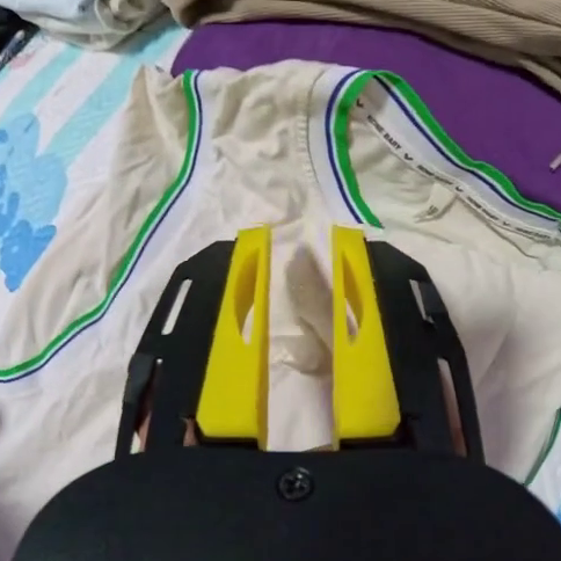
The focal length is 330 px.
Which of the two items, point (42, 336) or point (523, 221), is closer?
point (523, 221)

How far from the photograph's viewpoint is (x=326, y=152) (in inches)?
7.29

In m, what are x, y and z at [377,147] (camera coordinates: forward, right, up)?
(0.173, 0.056, 0.076)

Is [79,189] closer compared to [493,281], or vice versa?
[493,281]

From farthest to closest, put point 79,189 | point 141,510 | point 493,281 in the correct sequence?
point 79,189
point 493,281
point 141,510

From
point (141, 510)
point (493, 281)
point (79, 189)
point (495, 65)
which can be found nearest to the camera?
point (141, 510)

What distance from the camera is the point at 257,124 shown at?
0.181m

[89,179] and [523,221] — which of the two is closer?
[523,221]

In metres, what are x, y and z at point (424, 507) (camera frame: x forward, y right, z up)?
(0.045, 0.023, -0.039)

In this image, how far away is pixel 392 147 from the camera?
16.6cm

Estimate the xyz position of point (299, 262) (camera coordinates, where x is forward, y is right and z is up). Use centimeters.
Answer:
(20.7, 1.2, 1.1)

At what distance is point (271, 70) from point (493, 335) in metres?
0.208

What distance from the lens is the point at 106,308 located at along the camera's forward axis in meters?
0.216

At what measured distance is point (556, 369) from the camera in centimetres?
16.9

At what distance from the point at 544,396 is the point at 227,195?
0.253 m

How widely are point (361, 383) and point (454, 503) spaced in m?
0.032

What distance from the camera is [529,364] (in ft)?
0.568

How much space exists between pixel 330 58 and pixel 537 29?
11.9cm

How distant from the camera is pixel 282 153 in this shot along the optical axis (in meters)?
0.191

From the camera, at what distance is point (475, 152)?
0.493 ft

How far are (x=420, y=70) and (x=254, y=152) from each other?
0.369 feet

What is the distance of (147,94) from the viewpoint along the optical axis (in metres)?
0.194

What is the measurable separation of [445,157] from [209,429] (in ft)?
0.553
